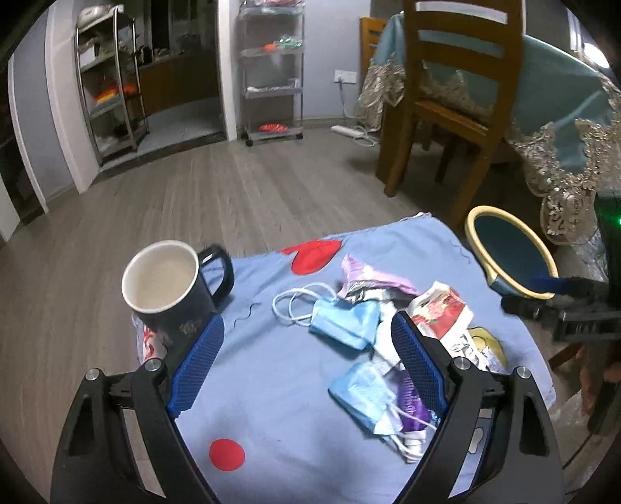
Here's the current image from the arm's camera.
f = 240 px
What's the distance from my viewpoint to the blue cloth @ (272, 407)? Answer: approximately 20.6 centimeters
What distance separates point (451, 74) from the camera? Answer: approximately 45.3 centimeters
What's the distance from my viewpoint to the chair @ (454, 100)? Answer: approximately 51.8 centimeters
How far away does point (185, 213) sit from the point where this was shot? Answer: approximately 81.3 centimeters
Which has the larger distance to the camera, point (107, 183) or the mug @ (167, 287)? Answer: point (107, 183)
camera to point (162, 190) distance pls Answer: approximately 93.6 centimeters
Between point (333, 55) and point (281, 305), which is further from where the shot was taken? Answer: point (333, 55)
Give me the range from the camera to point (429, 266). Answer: approximately 34.1 centimeters
